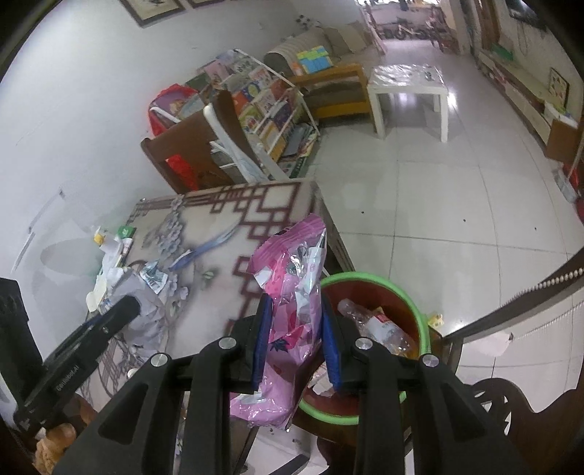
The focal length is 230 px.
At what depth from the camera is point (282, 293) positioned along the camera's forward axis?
4.93 inches

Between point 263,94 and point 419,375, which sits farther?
point 263,94

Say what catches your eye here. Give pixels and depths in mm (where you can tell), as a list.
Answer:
- green-rimmed red waste bin [415, 311]: 295 mm
- clear plastic bottle [380, 329]
- crinkled pink foil snack bag [292, 292]: 122 mm

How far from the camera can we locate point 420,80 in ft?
3.247

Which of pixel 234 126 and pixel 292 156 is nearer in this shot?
pixel 234 126

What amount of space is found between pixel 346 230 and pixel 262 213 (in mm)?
865

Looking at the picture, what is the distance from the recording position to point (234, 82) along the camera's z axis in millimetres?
1101

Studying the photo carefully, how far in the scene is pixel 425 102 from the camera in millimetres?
1500

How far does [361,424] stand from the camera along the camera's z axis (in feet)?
0.152

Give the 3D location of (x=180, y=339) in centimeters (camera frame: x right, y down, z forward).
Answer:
(-20.5, 17.1, 35.3)

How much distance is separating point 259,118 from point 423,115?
4.493 feet

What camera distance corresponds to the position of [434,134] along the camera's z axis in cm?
127.9

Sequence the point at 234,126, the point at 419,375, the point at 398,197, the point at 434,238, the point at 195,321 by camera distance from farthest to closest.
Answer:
the point at 398,197, the point at 434,238, the point at 234,126, the point at 195,321, the point at 419,375

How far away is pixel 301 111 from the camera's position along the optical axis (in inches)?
57.93

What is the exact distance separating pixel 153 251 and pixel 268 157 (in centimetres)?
41.3

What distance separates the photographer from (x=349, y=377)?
0.066 metres

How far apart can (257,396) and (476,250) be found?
1.166m

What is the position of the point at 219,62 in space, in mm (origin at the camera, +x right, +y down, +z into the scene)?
(-476, -1196, 1037)
